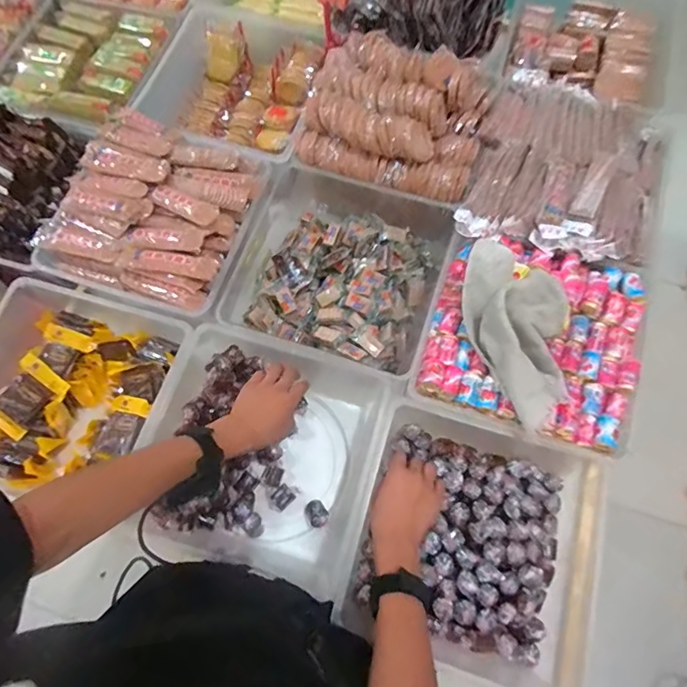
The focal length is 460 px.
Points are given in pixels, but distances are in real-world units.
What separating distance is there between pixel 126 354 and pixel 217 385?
7.60 inches

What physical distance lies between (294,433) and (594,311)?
0.474 meters

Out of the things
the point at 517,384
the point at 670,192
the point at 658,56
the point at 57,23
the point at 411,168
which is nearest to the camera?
the point at 517,384

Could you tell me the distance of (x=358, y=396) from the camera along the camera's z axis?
72.2 cm

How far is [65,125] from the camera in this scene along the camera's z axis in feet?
2.718

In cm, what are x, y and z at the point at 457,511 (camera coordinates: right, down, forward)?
(15.6, 22.9, 62.4)

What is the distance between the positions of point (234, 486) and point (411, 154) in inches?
22.40

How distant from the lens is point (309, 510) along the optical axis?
0.666 metres

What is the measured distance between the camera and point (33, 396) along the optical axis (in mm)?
690

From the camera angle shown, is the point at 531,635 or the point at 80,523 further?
the point at 531,635

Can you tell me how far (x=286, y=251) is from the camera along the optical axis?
2.490 feet

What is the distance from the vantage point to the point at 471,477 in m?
0.642

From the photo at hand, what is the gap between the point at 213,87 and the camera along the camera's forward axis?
87.0 centimetres

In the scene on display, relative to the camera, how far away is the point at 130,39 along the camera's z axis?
33.99 inches

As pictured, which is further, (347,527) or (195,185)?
(195,185)

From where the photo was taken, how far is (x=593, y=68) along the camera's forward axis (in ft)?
2.722

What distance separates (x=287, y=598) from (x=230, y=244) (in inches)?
19.55

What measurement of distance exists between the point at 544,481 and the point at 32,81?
1.131 m

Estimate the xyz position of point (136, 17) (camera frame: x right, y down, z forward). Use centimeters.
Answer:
(-39.4, -61.8, 86.7)

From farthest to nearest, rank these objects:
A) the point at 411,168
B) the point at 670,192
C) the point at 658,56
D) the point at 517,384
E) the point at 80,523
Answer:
the point at 670,192 → the point at 658,56 → the point at 411,168 → the point at 517,384 → the point at 80,523

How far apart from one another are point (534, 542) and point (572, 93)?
0.671 m

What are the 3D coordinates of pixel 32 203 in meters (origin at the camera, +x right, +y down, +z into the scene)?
(-0.558, -0.252, 0.821)

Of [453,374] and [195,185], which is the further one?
[195,185]
